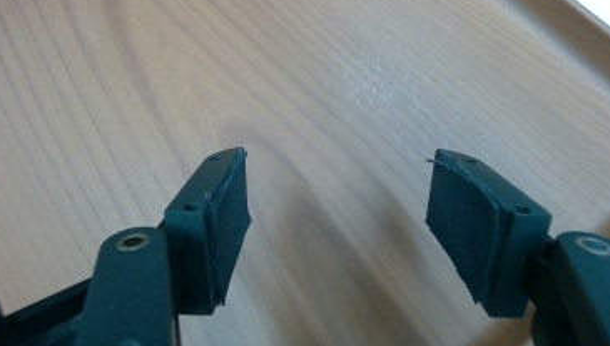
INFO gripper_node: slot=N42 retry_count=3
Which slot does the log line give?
N42

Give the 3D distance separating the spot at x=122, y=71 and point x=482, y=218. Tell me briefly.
Around 14.0 centimeters.

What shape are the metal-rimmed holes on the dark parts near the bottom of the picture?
Round

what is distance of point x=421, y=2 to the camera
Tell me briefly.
14.4 centimeters.

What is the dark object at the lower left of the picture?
It is one of the gripper's fingers.

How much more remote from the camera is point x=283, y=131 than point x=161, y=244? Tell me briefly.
6.8 centimeters.

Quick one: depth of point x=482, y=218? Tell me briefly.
Somewhere near 7.8 centimeters.

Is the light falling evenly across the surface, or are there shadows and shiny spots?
The light is uneven, with a shiny patch toward the upper right and soft shadows lower down.

